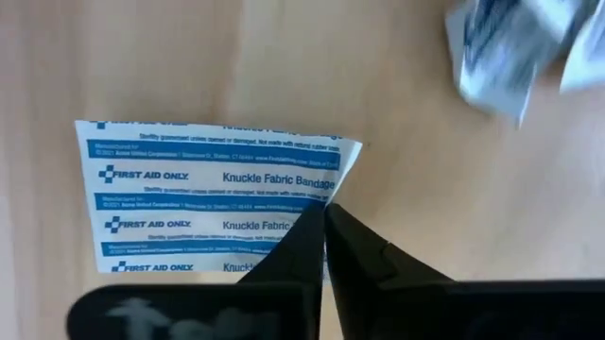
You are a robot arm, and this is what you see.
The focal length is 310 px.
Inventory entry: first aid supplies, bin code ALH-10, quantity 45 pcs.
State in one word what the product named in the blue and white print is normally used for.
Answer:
Bandaging
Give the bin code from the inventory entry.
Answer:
ALH-10
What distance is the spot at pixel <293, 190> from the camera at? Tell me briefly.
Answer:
3.8 inches, roughly.
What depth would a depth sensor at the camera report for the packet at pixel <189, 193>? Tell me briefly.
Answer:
It's about 3.8 inches away.
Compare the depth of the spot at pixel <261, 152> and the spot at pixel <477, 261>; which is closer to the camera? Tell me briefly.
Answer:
The spot at pixel <261, 152> is the nearer one.
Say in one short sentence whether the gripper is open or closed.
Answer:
The gripper looks closed, with its finger tips together.
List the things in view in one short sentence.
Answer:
A blue and white bandage packet, some blurry crumpled white and grey packaging and a black gripper are seen over a light wood-coloured surface.
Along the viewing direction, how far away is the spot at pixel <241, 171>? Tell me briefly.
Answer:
Roughly 3.7 inches from the viewpoint.
